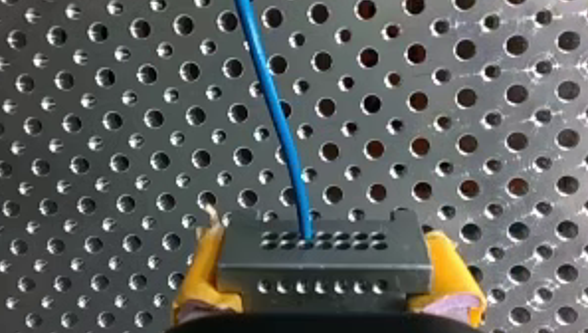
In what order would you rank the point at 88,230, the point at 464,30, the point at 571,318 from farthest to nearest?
the point at 88,230 > the point at 571,318 > the point at 464,30

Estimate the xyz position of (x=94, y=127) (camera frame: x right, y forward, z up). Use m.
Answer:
(-0.093, 0.283, 0.018)

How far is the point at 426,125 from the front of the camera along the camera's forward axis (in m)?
0.26

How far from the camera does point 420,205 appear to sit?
0.27 m

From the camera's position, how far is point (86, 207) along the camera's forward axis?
0.30 m

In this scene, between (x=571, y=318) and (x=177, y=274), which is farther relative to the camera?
(x=177, y=274)

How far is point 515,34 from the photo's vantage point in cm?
24.1

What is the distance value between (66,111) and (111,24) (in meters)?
0.05

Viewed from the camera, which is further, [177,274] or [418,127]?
[177,274]

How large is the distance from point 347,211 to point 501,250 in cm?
7.1

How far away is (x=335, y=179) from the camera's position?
268mm

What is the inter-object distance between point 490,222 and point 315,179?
0.261 ft

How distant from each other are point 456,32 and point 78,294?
22.1 cm

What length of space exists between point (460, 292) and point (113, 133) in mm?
211

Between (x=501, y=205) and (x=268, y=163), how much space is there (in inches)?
4.15

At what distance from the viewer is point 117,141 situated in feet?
0.93

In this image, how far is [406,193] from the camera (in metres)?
0.26

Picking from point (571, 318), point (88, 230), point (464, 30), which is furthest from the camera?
point (88, 230)

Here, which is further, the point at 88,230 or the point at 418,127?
the point at 88,230

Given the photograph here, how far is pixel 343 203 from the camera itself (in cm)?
27.1

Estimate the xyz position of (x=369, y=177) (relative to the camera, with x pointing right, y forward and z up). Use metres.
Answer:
(0.034, 0.266, -0.005)

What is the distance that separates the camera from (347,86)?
263mm

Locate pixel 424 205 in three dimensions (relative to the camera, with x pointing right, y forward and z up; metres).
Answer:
(0.058, 0.265, -0.017)
